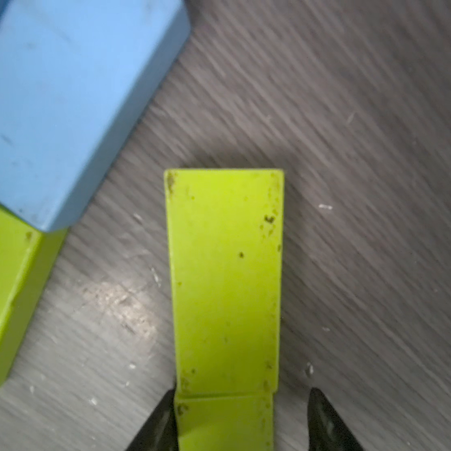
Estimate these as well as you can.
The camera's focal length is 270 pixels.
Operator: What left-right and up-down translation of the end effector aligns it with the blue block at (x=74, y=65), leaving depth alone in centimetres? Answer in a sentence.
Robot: It needs 4.0 cm to the left and 9.4 cm up.
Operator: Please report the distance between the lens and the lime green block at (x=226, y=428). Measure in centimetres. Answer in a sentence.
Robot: I'd say 8.0 cm.
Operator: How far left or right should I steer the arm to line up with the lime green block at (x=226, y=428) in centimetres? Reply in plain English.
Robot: Roughly 0.8 cm to the left for the lime green block at (x=226, y=428).
